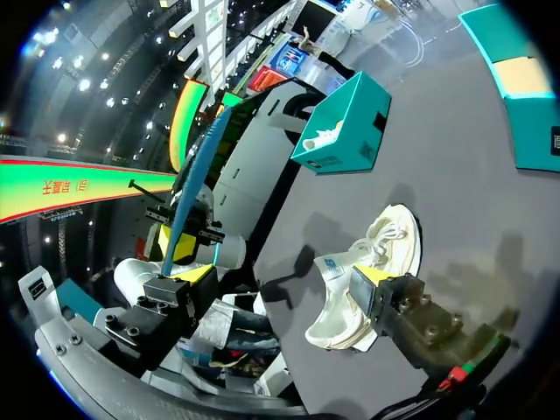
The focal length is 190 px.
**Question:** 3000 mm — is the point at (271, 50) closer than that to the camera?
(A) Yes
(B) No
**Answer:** (B)

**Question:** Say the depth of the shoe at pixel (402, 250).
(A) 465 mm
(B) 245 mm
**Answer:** (B)

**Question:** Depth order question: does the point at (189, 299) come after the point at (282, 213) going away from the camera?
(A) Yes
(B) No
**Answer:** (B)

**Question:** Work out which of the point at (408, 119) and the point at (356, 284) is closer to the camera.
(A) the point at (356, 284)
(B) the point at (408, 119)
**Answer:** (A)

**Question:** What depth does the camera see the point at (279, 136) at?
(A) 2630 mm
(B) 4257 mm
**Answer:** (A)

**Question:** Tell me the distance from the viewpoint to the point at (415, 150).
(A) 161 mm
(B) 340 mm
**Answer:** (B)

